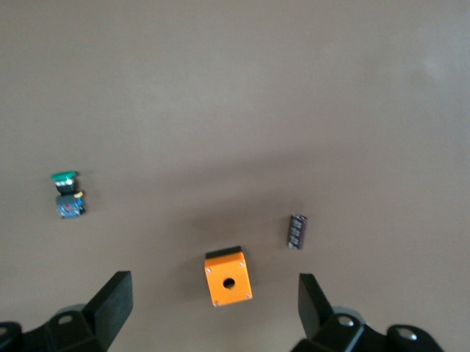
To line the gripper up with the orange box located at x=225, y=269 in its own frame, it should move 0.6 centimeters left and 14.2 centimeters down.
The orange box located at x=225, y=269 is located 35.3 centimeters from the end effector's fingertips.
